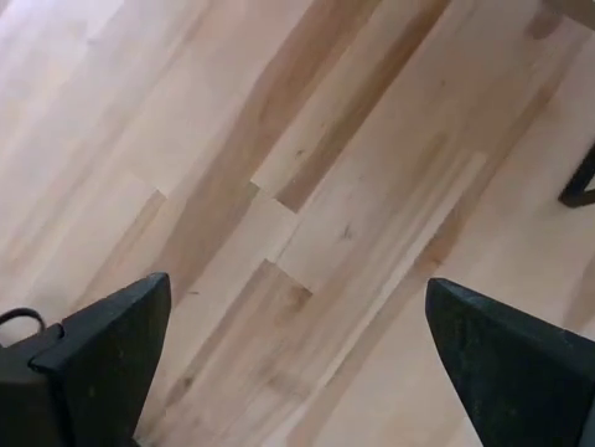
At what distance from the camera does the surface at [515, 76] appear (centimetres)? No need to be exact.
It's 30 cm away.
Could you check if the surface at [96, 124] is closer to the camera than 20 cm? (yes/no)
No.
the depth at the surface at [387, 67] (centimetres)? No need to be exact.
Estimated at 30 cm.
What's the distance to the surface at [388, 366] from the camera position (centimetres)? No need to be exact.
28 cm from the camera.
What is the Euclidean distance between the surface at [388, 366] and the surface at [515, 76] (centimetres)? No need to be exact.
Just about 22 cm.
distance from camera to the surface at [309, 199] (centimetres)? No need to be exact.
The camera is 30 cm from the surface at [309, 199].
